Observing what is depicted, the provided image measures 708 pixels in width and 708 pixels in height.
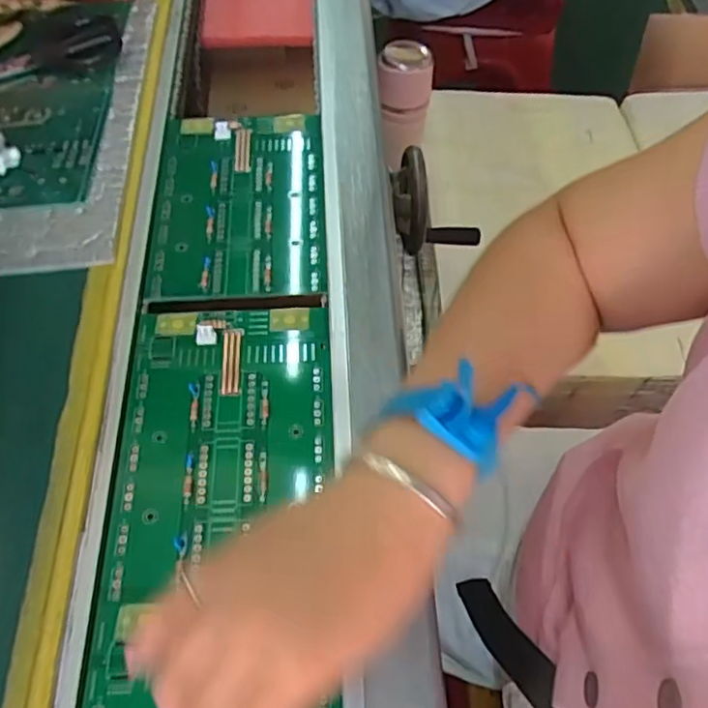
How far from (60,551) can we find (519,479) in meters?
0.30

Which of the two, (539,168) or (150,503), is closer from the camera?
(150,503)

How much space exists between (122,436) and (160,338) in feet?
0.23

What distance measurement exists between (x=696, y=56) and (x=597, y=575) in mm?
1132

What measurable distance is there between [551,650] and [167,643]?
223mm

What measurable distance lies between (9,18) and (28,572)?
46.3cm

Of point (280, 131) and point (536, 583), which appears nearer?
point (536, 583)

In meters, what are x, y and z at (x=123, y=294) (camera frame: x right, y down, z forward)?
(-0.151, -0.039, 0.411)

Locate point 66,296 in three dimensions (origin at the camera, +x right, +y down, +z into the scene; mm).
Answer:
(-190, -38, 415)

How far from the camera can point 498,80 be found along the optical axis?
1199 mm

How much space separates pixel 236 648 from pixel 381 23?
1061 mm

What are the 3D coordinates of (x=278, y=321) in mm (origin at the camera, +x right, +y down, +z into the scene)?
(-50, -21, 411)

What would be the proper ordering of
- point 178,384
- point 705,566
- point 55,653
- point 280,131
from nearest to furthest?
point 705,566 → point 55,653 → point 178,384 → point 280,131

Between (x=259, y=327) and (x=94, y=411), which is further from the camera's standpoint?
(x=259, y=327)

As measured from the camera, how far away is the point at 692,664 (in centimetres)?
22.7

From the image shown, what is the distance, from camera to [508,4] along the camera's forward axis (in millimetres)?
1045

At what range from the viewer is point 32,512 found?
0.35 metres

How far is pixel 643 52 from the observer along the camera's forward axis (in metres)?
1.09

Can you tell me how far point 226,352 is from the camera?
0.40m

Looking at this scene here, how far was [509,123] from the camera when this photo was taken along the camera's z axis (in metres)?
0.83

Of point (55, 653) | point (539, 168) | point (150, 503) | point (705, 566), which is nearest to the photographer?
point (705, 566)

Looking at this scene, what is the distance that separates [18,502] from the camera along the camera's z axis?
0.35 m

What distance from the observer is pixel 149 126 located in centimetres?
48.9
